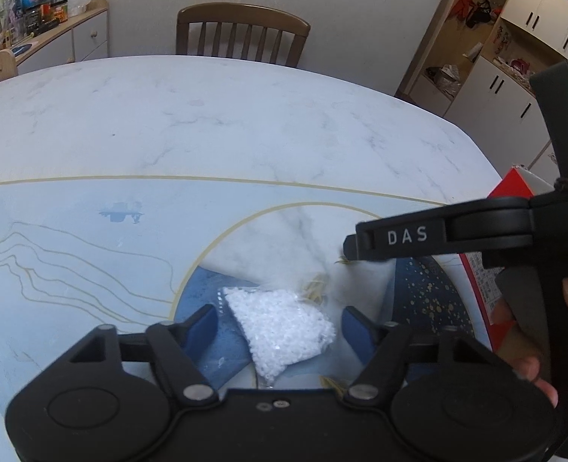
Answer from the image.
Could you estimate how much farther pixel column 401, row 65 is from the camera than pixel column 376, row 22?
Answer: about 6.9 inches
What's the camera depth reading for pixel column 146, row 188?
Answer: about 8.1 inches
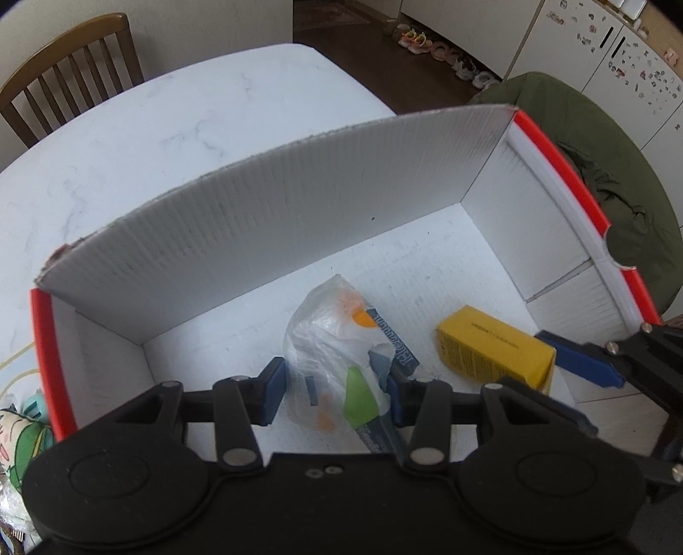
What's the camera depth reading for pixel column 438, row 43?
Answer: about 60.7 inches
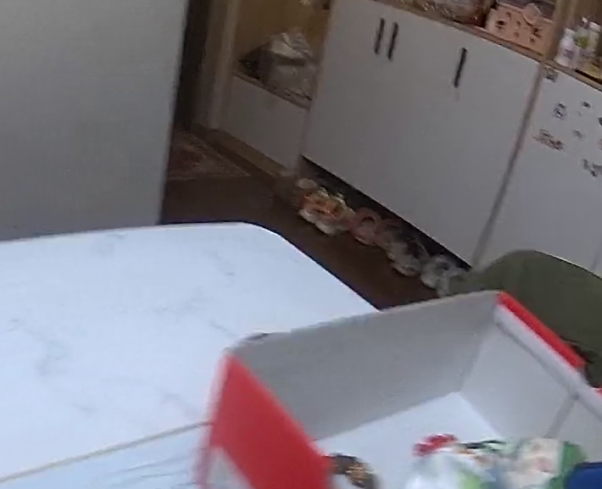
What's the camera depth reading for pixel column 36, row 283?
Answer: about 20.9 inches
